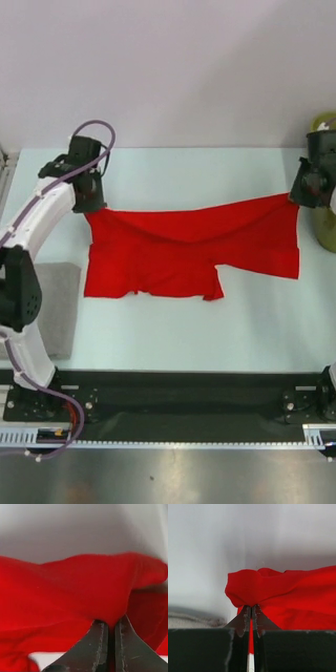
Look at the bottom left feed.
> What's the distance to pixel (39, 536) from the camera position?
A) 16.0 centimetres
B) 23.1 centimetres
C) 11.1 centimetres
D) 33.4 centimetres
D)
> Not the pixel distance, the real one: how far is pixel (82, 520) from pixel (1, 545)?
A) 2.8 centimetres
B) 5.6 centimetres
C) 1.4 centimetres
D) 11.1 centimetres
D)
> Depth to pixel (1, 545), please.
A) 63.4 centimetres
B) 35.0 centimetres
B)
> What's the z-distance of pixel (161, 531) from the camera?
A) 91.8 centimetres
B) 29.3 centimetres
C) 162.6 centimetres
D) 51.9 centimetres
B)
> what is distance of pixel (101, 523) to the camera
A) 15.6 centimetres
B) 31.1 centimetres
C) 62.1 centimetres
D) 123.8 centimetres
B)
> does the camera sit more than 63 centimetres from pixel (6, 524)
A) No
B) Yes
A)
